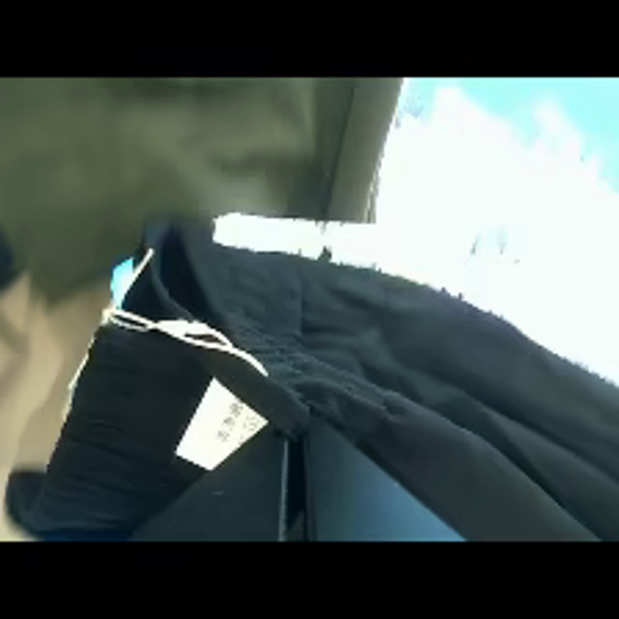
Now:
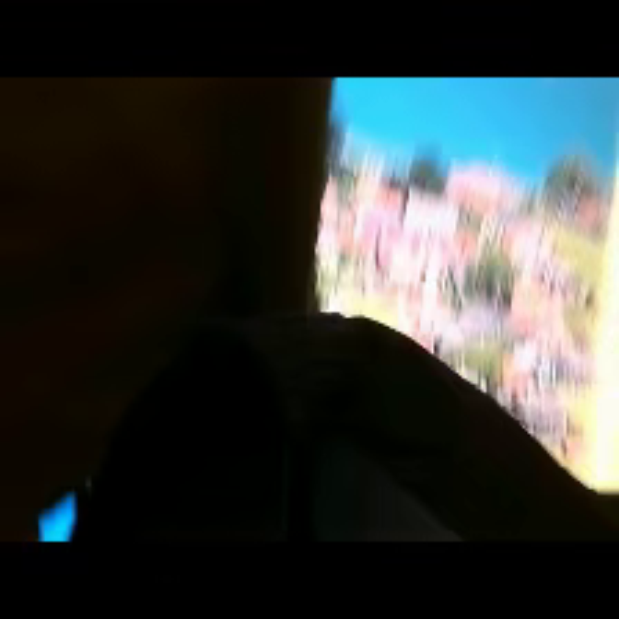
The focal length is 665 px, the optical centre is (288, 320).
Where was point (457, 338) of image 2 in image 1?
[486, 259]
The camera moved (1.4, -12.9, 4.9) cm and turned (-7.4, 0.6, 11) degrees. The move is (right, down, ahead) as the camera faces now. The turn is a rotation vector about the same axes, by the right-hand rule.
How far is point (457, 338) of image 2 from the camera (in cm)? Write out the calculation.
In image 1: (486, 259)
Lens distortion: small
Without the rotation = (486, 259) rotated by (7.4, -0.6, -11) degrees = (459, 135)
Shift in y = 135 - 338 = -203 px
Pixels from centre = 135 - 320 = -185 px
Depth = (focal length * move down - pixels from centre * move ahead) / shift = (665 * (-12.9) - (-185) * 4.9) / (-203) = (-8578.5 - (-906.5)) / (-203) = -7672 / (-203) = 37.8 cm
